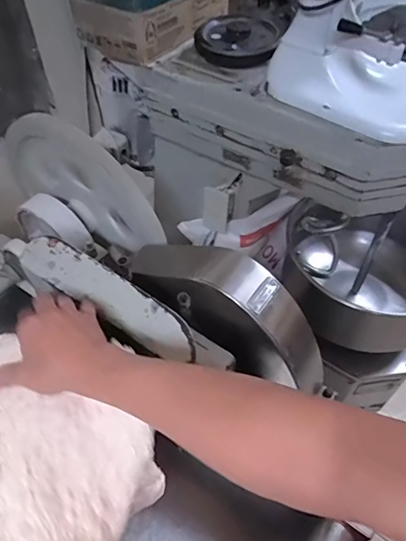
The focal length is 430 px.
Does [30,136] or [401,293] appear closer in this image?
[30,136]

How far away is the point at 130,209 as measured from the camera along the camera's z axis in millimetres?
829

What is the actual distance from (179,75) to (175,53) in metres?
0.11

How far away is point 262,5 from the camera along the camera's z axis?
5.644ft

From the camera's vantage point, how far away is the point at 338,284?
136.8 cm

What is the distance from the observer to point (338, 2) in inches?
30.51

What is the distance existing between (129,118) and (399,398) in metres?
1.35

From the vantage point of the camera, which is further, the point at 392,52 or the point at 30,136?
the point at 30,136

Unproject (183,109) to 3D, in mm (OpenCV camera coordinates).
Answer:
(-46, -378, 1018)

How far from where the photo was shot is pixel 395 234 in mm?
1255

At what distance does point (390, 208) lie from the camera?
909mm

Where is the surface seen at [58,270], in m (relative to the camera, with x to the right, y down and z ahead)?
(-0.213, -0.001, 0.638)

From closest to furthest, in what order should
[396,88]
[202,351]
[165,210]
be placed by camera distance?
1. [202,351]
2. [396,88]
3. [165,210]

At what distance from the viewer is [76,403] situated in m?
0.49

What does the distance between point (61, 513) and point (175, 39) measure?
1.00 metres

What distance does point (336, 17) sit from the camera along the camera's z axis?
794 mm

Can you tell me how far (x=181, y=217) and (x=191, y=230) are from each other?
0.512 feet

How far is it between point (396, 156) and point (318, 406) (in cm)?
63.5

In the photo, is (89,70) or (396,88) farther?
(89,70)

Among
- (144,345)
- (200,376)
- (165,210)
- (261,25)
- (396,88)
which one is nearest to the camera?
(200,376)

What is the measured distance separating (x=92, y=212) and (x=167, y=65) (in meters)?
0.38

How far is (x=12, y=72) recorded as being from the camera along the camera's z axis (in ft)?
3.77

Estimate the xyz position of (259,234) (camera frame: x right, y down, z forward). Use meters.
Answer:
(0.155, -0.098, 1.183)
